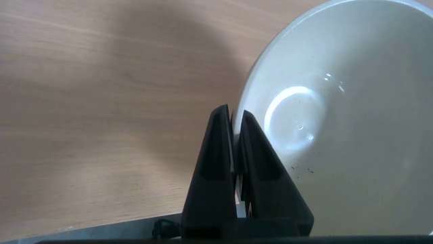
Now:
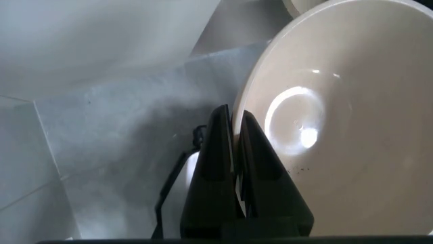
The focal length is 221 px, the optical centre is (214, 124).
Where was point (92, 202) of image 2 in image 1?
out of view
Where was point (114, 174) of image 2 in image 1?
out of view
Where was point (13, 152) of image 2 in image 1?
out of view
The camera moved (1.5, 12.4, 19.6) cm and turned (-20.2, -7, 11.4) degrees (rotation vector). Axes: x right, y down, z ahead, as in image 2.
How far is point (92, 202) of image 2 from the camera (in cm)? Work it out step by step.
In image 1: out of view, so can't triangulate
Estimated depth ~ 68.3 cm
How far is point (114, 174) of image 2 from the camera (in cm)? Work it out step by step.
In image 1: out of view, so can't triangulate
Estimated depth ~ 69.7 cm
